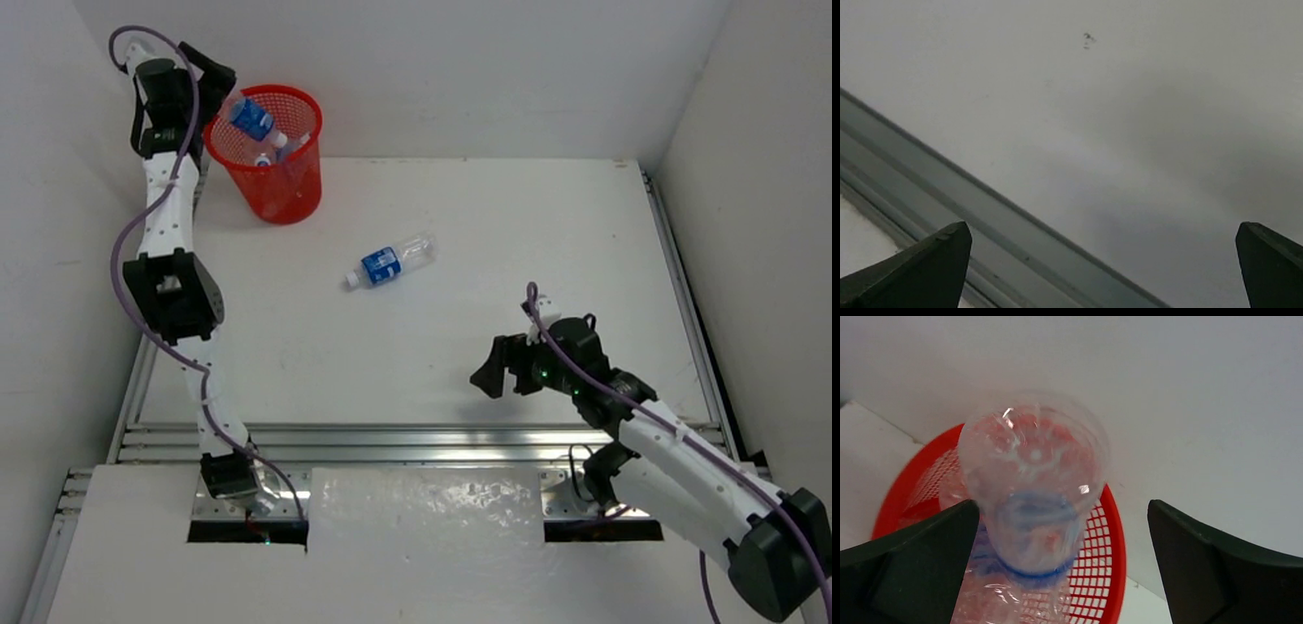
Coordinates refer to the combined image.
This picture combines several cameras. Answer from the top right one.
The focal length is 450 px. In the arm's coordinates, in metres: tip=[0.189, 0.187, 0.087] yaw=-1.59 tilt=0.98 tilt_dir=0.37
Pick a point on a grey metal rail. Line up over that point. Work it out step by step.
Grey metal rail: at (1058, 279)
Where the gripper would land: (1198, 211)
Error right in the picture: about -0.090 m
Error up in the picture: about -0.046 m
Picture right, in the arm's axes = (cos(yaw), sin(yaw)) = (cos(-1.59), sin(-1.59)) = (-0.019, -1.000)
Picture up, in the arm's axes = (-sin(yaw), cos(yaw)) = (1.000, -0.019)
Move = error right * picture right + error up * picture up = -0.090 * (-0.019, -1.000) + (-0.046) * (1.000, -0.019) = (-0.044, 0.091) m
Goal = tip + move = (0.189, 0.187) + (-0.044, 0.091) = (0.145, 0.278) m
Distance to move = sqrt((-0.044)^2 + 0.091^2) = 0.101 m
Lined up before the move (within 0.02 m)? 0.101 >= 0.02, so no
